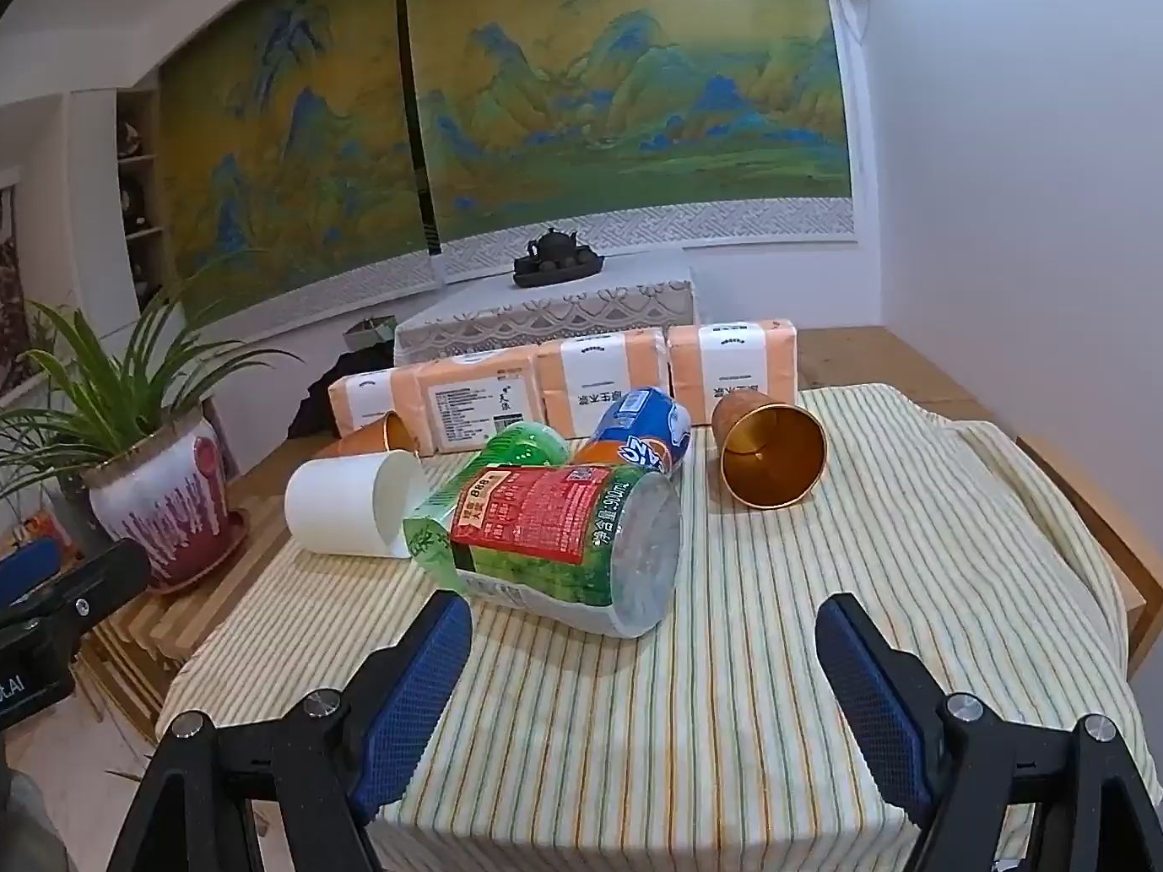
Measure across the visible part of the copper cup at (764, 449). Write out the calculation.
Actual span ≈ 7.7 cm
Edge pixels: (718, 449), (825, 449)
Span in pixels = 825 - 718 = 107 px
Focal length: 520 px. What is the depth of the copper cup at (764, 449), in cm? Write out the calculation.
Distance = focal length × actual span / span in pixels = 520 × 7.7 / 107 = 37.4 cm
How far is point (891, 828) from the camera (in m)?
0.149
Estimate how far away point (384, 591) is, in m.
0.309
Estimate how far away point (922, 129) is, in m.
1.117
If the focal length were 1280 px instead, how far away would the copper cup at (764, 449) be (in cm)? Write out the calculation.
Distance = focal length × actual span / span in pixels = 1280 × 7.7 / 107 = 92.1 cm
